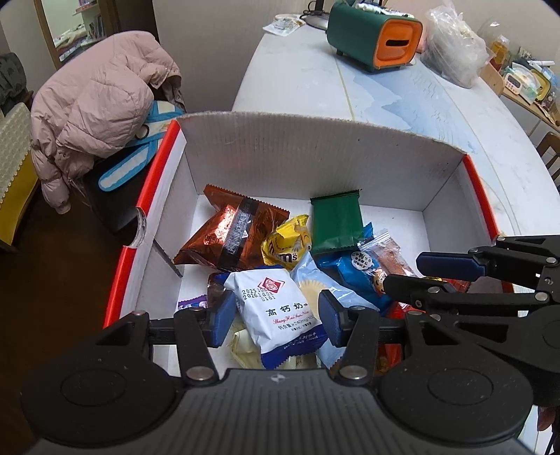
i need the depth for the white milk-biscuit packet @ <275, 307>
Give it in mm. 167
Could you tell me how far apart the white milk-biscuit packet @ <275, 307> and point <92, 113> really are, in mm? 720
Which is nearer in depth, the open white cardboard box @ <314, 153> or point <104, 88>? open white cardboard box @ <314, 153>
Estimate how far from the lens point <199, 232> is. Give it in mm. 203
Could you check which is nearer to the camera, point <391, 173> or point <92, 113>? point <391, 173>
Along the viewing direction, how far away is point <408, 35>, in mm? 407
